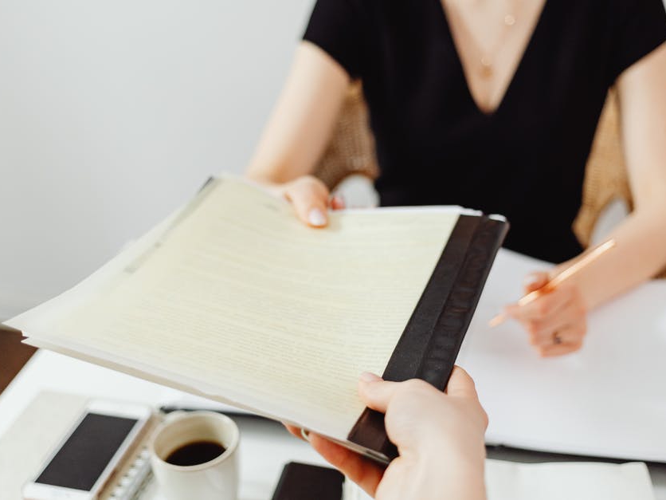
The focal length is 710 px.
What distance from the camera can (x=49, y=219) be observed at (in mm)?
1957

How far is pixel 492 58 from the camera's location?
114cm

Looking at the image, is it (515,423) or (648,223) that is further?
(648,223)

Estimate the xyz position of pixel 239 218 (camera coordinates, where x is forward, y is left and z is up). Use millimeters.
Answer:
(760, 100, 34)

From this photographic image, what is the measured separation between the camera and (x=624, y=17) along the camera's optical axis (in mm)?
1072

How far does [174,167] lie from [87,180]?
257 mm

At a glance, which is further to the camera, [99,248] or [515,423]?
[99,248]

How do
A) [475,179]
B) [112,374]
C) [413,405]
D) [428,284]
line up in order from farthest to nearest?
[475,179]
[112,374]
[428,284]
[413,405]

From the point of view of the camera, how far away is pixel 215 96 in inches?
65.8

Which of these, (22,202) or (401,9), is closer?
(401,9)

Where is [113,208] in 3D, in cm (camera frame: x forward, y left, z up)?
(191, 59, 11)

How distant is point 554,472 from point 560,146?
0.67m

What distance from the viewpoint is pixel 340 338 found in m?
0.58

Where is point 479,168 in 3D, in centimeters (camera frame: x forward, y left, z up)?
(118, -25, 14)

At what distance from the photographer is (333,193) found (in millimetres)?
1325

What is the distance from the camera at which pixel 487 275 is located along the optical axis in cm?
62

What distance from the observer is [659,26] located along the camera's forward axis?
106 cm

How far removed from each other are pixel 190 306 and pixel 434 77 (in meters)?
0.70

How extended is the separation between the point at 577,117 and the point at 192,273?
2.51 ft

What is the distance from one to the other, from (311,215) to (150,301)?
0.78 ft

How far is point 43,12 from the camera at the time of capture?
165 centimetres

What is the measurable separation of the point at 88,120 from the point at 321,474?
4.51 feet

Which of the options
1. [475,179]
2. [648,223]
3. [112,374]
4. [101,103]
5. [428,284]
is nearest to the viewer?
[428,284]
